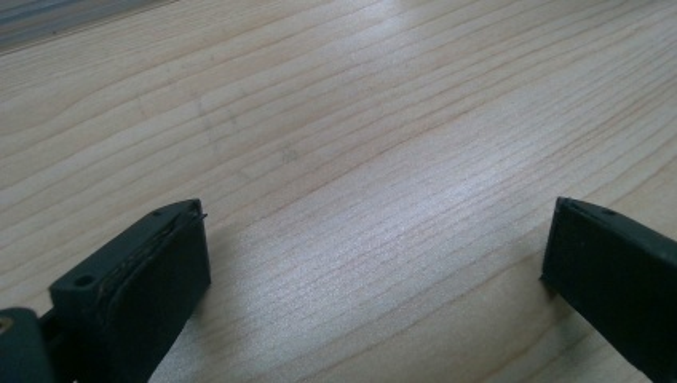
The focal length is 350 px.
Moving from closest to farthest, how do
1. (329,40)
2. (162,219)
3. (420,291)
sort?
(162,219), (420,291), (329,40)

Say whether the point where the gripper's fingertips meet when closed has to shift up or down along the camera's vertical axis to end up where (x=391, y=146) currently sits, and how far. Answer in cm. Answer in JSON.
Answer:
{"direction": "up", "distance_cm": 2.3}

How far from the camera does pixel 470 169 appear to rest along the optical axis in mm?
110

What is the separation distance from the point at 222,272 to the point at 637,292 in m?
0.095

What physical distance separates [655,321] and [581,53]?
0.358 ft

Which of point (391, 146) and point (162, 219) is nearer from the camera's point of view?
point (162, 219)

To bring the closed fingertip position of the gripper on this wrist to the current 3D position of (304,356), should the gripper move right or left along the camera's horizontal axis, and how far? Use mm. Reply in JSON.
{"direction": "left", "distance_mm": 18}

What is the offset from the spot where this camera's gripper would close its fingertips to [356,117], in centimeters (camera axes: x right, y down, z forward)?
(-0.3, -3.3, 0.6)

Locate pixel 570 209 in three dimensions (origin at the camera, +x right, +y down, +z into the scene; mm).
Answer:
(52, 4, 77)

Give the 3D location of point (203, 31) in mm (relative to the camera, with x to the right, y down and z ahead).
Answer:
(-55, -65, 139)

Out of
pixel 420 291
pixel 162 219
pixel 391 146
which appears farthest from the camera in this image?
pixel 391 146

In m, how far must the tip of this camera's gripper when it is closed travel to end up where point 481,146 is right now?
0.044

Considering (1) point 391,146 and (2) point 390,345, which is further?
(1) point 391,146

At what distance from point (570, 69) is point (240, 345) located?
0.145m

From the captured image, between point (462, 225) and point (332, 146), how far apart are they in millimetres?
48

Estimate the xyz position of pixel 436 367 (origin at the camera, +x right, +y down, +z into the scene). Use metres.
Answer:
(0.024, 0.044, 0.086)

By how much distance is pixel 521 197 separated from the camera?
0.106m

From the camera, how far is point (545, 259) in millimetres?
93

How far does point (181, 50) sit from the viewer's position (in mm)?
135

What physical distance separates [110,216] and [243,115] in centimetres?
5.2

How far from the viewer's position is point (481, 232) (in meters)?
0.101

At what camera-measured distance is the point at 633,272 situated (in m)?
0.065

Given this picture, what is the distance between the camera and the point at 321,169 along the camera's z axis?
111mm

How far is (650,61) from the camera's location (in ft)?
0.421

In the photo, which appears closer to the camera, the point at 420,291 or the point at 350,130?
the point at 420,291

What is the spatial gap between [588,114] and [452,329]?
0.089 meters

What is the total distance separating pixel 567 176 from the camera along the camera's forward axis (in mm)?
108
